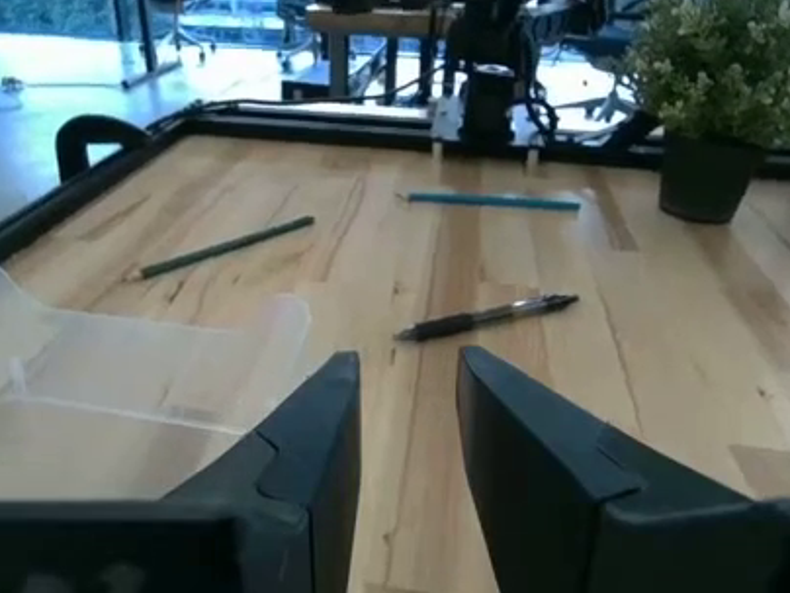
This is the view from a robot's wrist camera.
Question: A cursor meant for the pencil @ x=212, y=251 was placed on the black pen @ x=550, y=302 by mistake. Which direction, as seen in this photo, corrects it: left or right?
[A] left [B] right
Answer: A

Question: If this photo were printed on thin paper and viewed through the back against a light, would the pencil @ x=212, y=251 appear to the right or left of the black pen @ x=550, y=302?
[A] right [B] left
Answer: A

